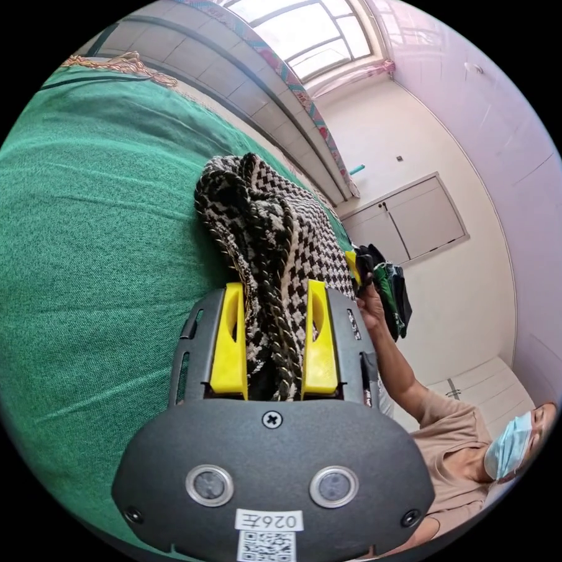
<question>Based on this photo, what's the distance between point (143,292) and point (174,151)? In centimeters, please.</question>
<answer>About 21.1cm</answer>
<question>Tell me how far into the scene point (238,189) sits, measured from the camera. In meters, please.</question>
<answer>About 0.173m</answer>
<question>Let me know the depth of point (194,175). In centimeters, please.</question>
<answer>About 19.3cm</answer>
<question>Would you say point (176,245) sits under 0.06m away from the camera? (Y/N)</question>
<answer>N</answer>
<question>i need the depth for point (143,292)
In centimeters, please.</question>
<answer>About 10.8cm</answer>
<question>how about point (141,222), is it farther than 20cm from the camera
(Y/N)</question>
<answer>N</answer>
